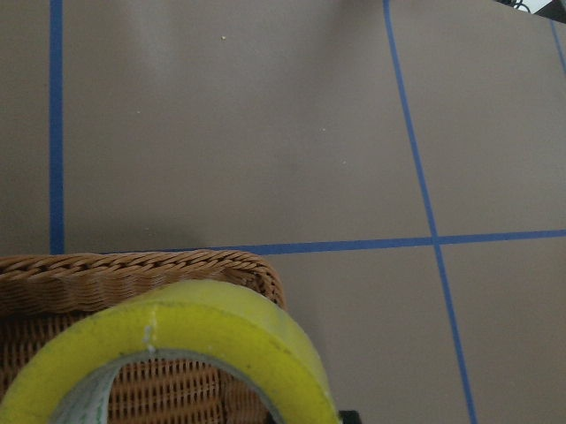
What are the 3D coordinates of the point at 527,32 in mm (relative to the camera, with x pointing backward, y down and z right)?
(-619, -276, 371)

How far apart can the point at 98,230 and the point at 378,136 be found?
0.310 metres

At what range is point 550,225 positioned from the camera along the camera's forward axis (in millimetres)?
537

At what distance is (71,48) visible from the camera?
37.3 centimetres

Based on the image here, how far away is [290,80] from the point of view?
44.7cm

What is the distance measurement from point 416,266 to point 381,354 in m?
0.103

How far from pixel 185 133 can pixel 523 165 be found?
440mm

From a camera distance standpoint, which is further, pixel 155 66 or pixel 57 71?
pixel 155 66

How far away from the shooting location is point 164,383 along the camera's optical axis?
32.6 cm

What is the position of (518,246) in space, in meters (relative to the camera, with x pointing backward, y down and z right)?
(-0.508, 0.040, 0.292)

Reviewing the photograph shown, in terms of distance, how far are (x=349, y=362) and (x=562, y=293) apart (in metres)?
0.313

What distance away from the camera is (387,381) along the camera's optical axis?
1.331 feet

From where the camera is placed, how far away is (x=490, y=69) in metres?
0.569

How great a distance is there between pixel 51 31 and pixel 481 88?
510 millimetres

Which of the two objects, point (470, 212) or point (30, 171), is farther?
point (470, 212)

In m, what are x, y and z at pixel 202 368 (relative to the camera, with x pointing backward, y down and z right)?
(-0.337, 0.128, -0.066)

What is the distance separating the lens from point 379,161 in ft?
1.521

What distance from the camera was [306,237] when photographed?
16.20 inches

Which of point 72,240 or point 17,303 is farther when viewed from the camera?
point 72,240

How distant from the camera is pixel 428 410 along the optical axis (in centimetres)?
41.3

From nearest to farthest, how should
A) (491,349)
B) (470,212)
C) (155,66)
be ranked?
(155,66), (491,349), (470,212)

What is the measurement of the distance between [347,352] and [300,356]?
28.7 cm

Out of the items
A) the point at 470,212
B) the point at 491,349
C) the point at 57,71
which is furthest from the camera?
the point at 470,212
